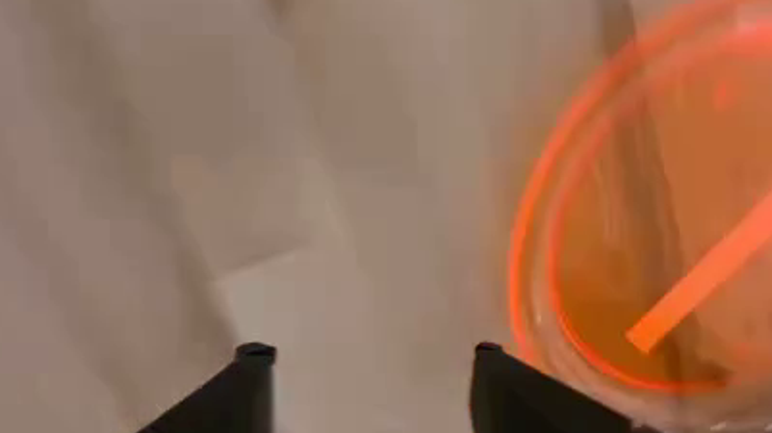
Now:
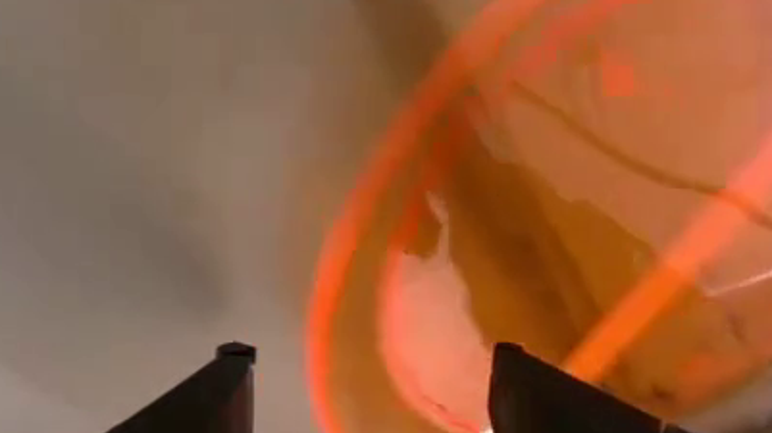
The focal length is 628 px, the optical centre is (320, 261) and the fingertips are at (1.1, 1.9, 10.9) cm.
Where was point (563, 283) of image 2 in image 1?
[664, 238]
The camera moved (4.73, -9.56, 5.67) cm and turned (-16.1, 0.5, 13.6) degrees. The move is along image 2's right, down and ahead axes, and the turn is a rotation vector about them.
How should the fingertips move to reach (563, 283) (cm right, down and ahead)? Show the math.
In image 1: (664, 238)
Lens distortion: small
Without the rotation = (664, 238) rotated by (16.1, -0.5, -13.6) degrees = (643, -31)
Disparity in y = -31 - 283 = -314 px
Pixels from centre = -31 - 261 = -292 px
Depth = (focal length * move down - pixels from centre * move ahead) / disparity = (628 * (-9.56) - (-292) * 5.67) / (-314) = (-6003.68 - (-1655.64)) / (-314) = -4348.04 / (-314) = 13.8 cm
Right of the camera = (x - centre x) * depth / focal length = (563 - 320) * 13.8 / 628 = 5.3 cm
Down from the camera = (y - centre y) * depth / focal length = (283 - 261) * 13.8 / 628 = 0.5 cm
From the fingertips = (right, down, depth) - fingertips = (5.3, 0.5, 13.8) - (1.1, 1.9, 10.9) = (4.2, -1.4, 2.9) cm
Would closing now pinch that exact spot? no
